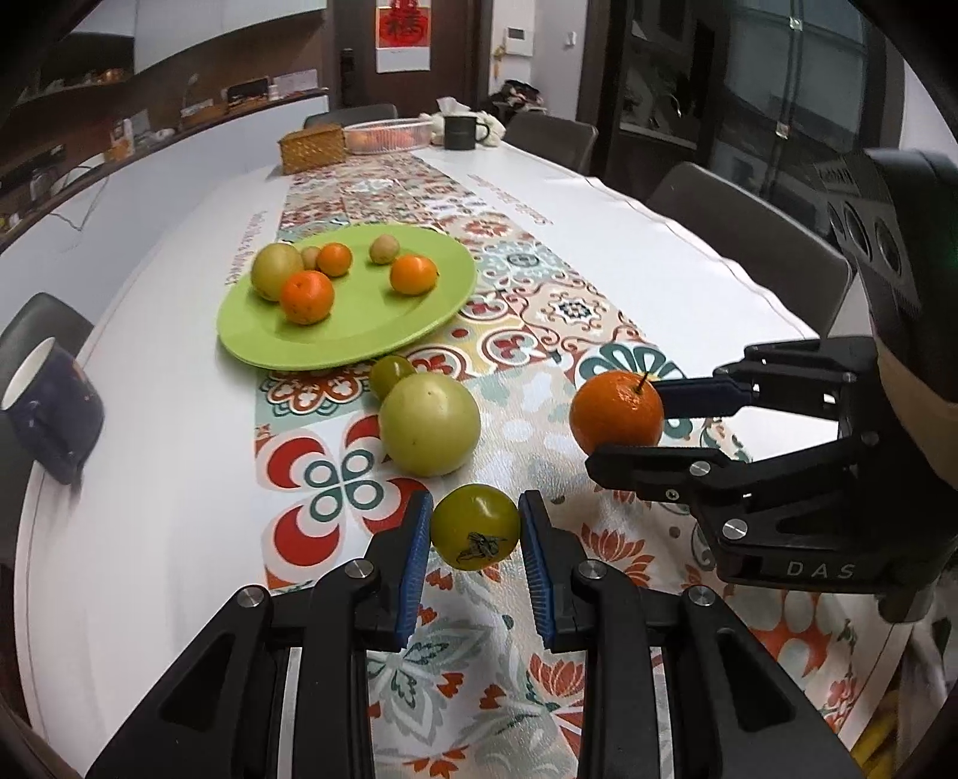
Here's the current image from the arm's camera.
With y pointing up, when moving the mouse from the mug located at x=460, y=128 to the large green tomato located at x=430, y=425, is the vertical offset negative or positive?
[a] positive
[b] negative
b
Compared with the mug, does the large green tomato located at x=430, y=425 have more room between it and the photo's top edge?
[a] yes
[b] no
a
